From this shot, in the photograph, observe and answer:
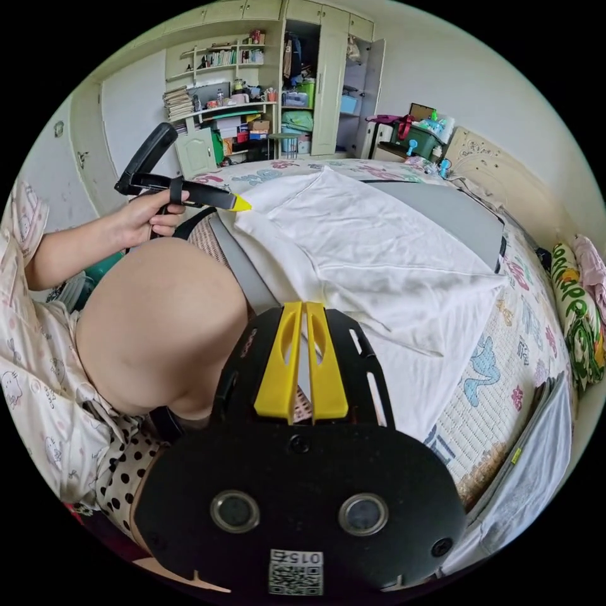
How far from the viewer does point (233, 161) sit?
103.20 inches

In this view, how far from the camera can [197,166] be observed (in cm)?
214.9

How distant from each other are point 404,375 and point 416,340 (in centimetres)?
6.5

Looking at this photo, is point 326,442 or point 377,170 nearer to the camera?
point 326,442

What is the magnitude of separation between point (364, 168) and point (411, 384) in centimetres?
132.1

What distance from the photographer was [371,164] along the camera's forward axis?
1089 mm

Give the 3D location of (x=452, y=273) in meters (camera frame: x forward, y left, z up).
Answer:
(0.334, -0.354, 0.087)

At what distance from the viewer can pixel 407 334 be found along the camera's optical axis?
258 millimetres

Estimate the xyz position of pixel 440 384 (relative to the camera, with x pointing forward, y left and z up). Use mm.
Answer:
(221, -216, -117)

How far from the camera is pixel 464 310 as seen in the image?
29.3 cm

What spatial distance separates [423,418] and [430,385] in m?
0.052

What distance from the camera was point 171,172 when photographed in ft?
7.398

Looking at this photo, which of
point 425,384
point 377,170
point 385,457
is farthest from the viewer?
point 377,170

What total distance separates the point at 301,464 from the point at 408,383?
24.9 cm

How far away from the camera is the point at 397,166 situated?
122.3 cm

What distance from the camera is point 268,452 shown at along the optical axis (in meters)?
0.043

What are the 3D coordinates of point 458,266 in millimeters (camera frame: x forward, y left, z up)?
(354, -401, 112)

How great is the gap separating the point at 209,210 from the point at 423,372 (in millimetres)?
626

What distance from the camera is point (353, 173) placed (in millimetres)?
810

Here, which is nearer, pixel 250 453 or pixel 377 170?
pixel 250 453

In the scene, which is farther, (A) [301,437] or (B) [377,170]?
(B) [377,170]

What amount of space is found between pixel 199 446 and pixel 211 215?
521 mm

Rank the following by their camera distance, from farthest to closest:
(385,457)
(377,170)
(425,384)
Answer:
(377,170) > (425,384) > (385,457)
